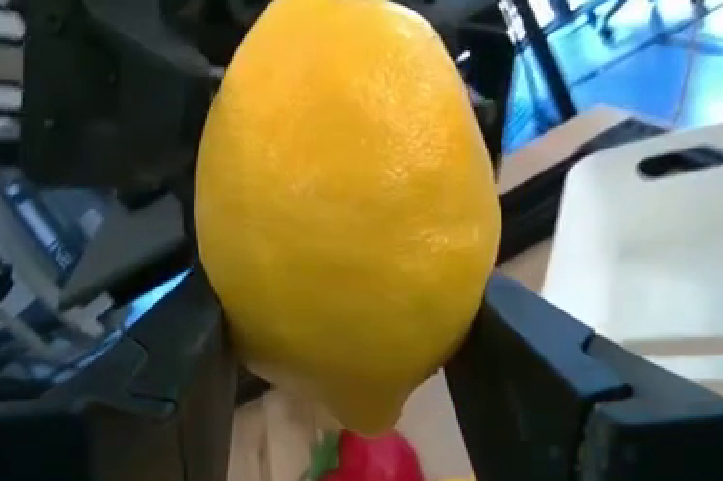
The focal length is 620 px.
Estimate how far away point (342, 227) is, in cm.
7.6
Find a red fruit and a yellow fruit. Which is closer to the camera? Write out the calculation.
Red fruit: at (365, 474), depth ≈ 34.1 cm
Yellow fruit: at (348, 202), depth ≈ 7.7 cm
Compare the depths: 7.7 < 34.1
Closer to the camera: yellow fruit
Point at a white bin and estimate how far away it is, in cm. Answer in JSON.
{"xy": [693, 271], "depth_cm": 41.2}
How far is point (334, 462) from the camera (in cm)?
35.2
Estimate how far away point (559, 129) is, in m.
0.69
